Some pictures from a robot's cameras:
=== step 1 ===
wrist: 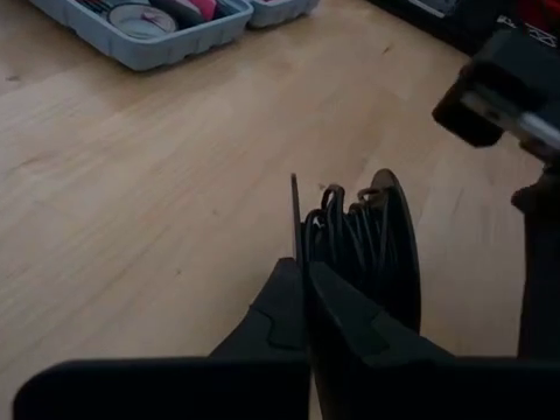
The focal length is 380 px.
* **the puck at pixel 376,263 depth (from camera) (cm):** 12.4
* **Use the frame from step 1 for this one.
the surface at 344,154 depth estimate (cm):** 24.6
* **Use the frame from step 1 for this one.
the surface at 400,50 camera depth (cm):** 39.4
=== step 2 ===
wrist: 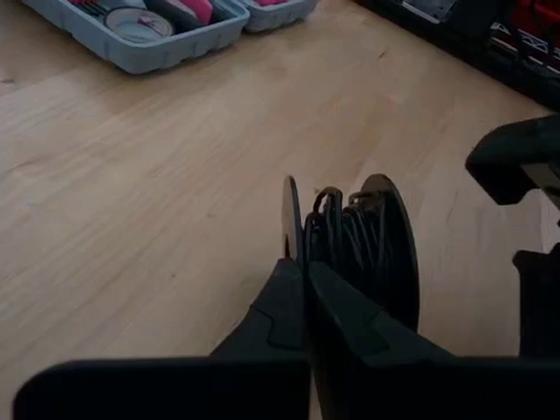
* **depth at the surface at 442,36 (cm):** 44.7
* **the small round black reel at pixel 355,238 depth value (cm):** 13.1
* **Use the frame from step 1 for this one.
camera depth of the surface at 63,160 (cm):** 17.3
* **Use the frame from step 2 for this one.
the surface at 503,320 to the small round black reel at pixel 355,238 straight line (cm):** 12.6
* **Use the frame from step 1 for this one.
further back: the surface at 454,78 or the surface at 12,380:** surface at 454,78
